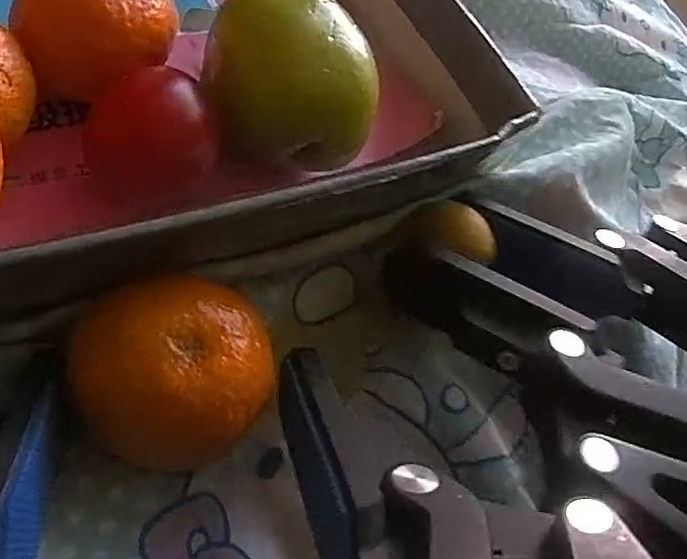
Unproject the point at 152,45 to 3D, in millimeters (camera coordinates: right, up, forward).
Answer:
(-41, 52, 122)

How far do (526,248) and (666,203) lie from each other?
12.9cm

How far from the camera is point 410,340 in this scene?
0.516 ft

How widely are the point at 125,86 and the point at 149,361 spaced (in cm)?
5.8

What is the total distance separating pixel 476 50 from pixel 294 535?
5.48 inches

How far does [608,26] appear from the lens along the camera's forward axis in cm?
30.6

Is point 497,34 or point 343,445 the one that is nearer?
point 343,445

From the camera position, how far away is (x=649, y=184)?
9.62 inches

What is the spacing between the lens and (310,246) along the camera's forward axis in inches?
5.41

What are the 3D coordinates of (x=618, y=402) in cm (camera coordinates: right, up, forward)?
(5.5, -2.4, 10.8)

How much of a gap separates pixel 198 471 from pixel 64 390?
0.109 feet

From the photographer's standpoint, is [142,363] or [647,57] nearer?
[142,363]

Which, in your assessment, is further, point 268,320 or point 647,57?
point 647,57

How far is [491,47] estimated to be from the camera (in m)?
0.165

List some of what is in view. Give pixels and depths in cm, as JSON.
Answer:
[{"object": "tray", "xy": [28, 287], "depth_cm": 9.3}, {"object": "loose tangerine", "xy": [172, 370], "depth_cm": 9.7}]

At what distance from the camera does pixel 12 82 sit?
101 millimetres

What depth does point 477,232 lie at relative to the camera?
0.150m

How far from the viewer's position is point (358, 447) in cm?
9.4
